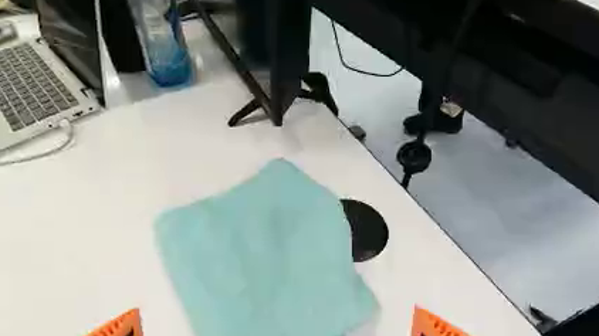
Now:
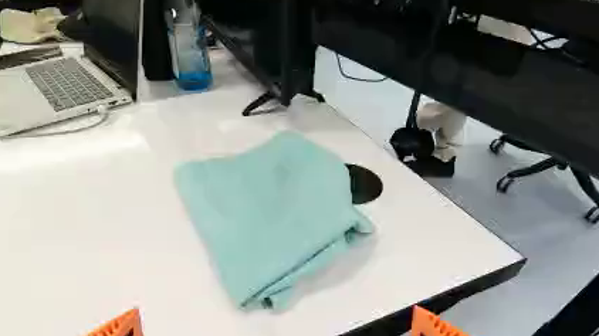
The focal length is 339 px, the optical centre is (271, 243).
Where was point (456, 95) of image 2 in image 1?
[478, 104]
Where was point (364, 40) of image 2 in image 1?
[369, 17]
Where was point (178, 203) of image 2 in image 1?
[160, 267]
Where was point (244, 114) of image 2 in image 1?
[231, 124]
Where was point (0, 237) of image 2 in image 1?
out of view
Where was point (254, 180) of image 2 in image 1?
[244, 235]
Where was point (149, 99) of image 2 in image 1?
[121, 102]
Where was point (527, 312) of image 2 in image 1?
[527, 283]
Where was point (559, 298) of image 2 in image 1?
[561, 267]
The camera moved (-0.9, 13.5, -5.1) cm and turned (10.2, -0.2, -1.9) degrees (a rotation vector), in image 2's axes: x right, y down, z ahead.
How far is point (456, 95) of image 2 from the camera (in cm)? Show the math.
Same point in image 1: (478, 104)
Lens distortion: small
Corrected for the turn = (478, 104) rotated by (-10.2, 0.2, 1.9) degrees = (472, 177)
Shift in y = 177 − 95 = 82 px
Pixels from centre = 177 − 243 = -66 px
Depth = (focal length × move down − pixels from centre × move ahead) ÷ shift = (339 × 13.5 − (-66) × (-5.1)) ÷ 82 = (4576.5 − 336.6) ÷ 82 = 4239.9 ÷ 82 = 51.7 cm
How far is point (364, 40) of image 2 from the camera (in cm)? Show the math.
Same point in image 1: (369, 17)
Lens distortion: small
Corrected for the turn = (369, 17) rotated by (-10.2, 0.2, 1.9) degrees = (367, 98)
Shift in y = 98 − 40 = 58 px
Pixels from centre = 98 − 243 = -145 px
Depth = (focal length × move down − pixels from centre × move ahead) ÷ shift = (339 × 13.5 − (-145) × (-5.1)) ÷ 58 = (4576.5 − 739.5) ÷ 58 = 3837 ÷ 58 = 66.2 cm
